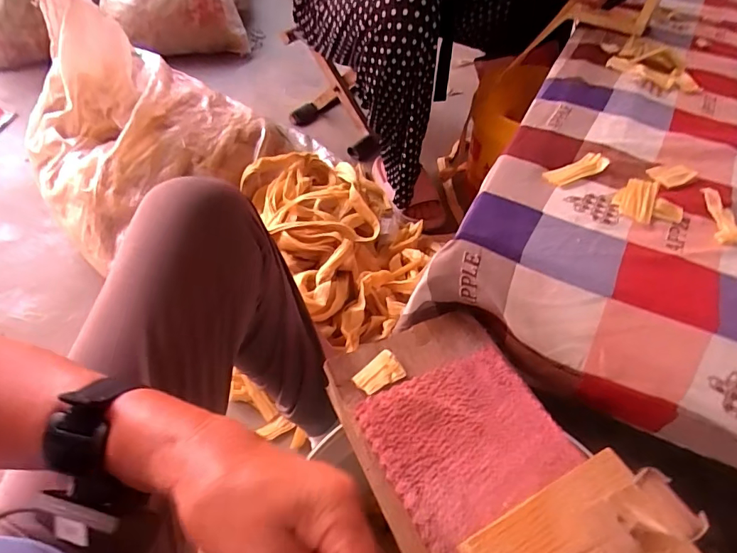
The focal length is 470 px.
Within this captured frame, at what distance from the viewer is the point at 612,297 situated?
1.267 feet

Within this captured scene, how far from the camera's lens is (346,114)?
4.194 ft

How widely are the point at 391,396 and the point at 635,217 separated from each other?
0.931 feet

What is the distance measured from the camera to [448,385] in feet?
1.365

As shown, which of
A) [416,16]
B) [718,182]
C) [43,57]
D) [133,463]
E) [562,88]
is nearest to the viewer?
[133,463]

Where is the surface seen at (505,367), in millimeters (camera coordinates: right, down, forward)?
(127, 85, 432)

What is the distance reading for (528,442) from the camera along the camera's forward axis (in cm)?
38.5

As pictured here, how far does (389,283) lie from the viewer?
2.555 ft

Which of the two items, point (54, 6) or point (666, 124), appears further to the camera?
point (54, 6)

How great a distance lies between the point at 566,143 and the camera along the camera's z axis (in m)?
0.529

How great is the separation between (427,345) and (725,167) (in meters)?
0.388

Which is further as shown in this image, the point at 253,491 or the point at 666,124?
the point at 666,124

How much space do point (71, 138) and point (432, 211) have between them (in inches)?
28.19

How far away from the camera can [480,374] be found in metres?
0.426

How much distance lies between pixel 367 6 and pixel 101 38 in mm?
501

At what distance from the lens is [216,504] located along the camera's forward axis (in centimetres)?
20.5

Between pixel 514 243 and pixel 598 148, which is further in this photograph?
pixel 598 148

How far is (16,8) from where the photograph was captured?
56.15 inches

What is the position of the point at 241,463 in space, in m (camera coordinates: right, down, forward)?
(-0.060, 0.089, 0.220)

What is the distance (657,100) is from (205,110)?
76.0 cm

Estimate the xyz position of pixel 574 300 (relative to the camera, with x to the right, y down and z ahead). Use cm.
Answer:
(17.7, 2.1, 40.1)

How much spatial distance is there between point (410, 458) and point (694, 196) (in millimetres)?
384

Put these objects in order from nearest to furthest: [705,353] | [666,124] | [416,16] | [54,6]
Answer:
1. [705,353]
2. [666,124]
3. [416,16]
4. [54,6]
